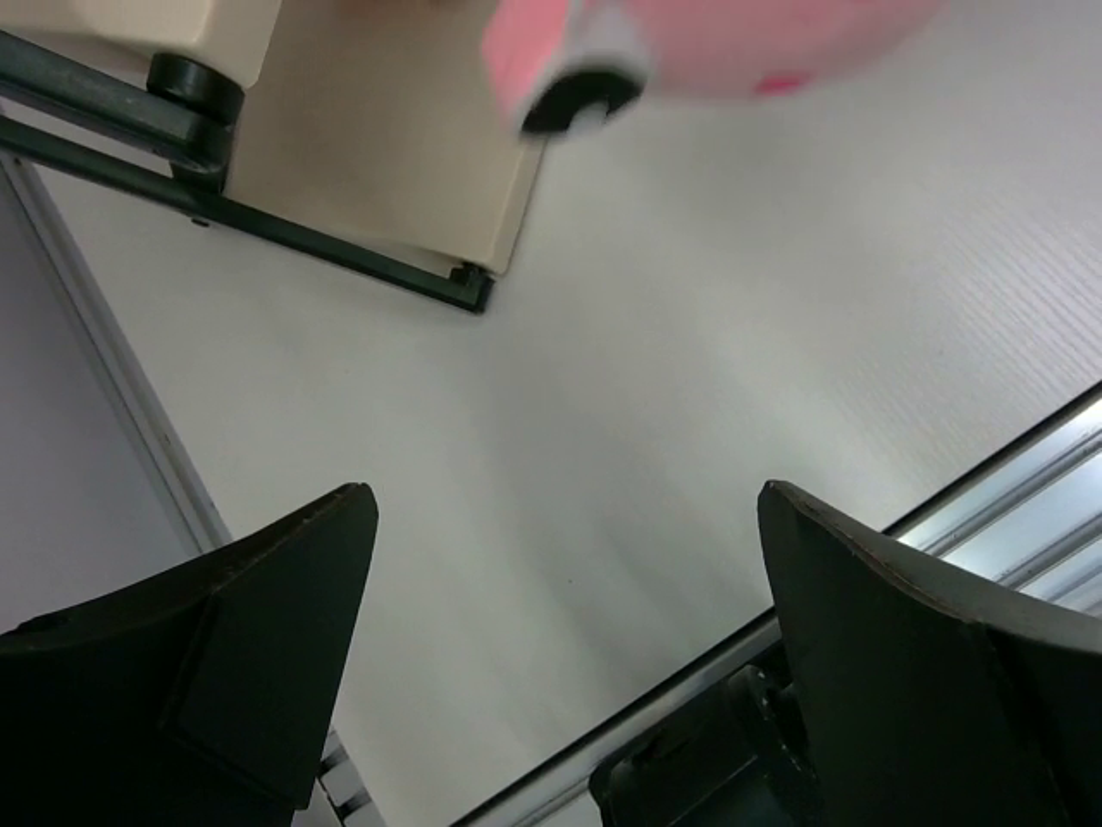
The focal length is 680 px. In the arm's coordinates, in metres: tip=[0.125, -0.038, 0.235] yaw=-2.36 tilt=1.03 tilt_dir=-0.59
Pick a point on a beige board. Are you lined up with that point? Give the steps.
Beige board: at (376, 145)
Spot straight below the gripper: (702, 499)
Offset right in the image: about -0.188 m
Offset up in the image: about 0.218 m
Image right, in the arm's axes = (cos(yaw), sin(yaw)) = (cos(-2.36), sin(-2.36)) = (-0.710, -0.704)
Image up, in the arm's axes = (-sin(yaw), cos(yaw)) = (0.704, -0.710)
Move = offset right * image right + offset up * image up = -0.188 * (-0.710, -0.704) + 0.218 * (0.704, -0.710) = (0.287, -0.022) m
Goal = tip + move = (0.125, -0.038) + (0.287, -0.022) = (0.412, -0.060) m
Length of the move = sqrt(0.287^2 + (-0.022)^2) = 0.288 m
Lined up (within 0.02 m)? 0.288 >= 0.02, so no
